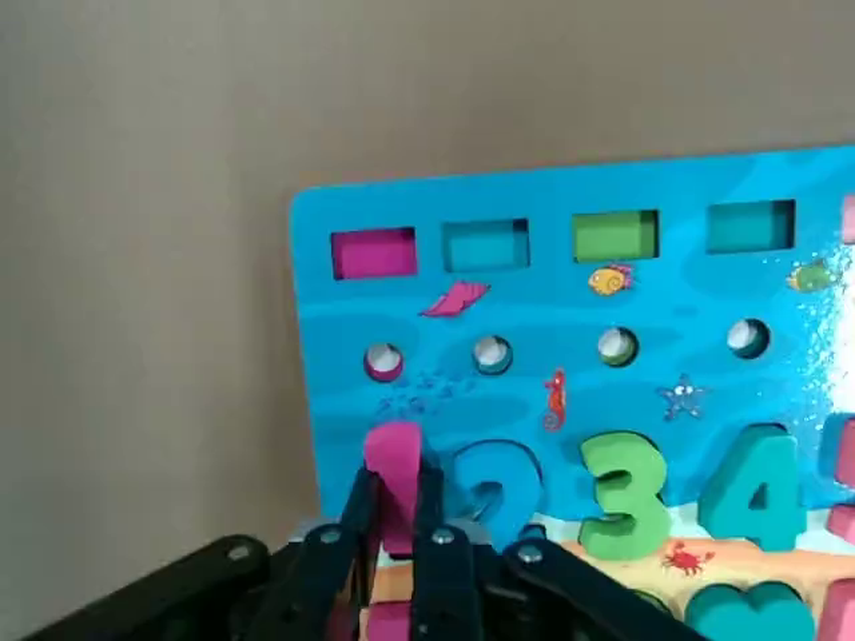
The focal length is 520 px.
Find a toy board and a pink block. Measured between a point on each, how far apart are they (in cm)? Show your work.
Toy board: at (612, 343), depth ≈ 16.8 cm
Pink block: at (393, 444), depth ≈ 15.7 cm
Offset across the image ≈ 7.6 cm
Depth offset = 16.8 − 15.7 = 1.1 cm
Total distance = √(offset across the image² + depth offset²) = √(7.6² + 1.1²) = 7.7 cm
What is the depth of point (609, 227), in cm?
16.3
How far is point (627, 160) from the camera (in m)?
0.161
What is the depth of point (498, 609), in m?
0.100
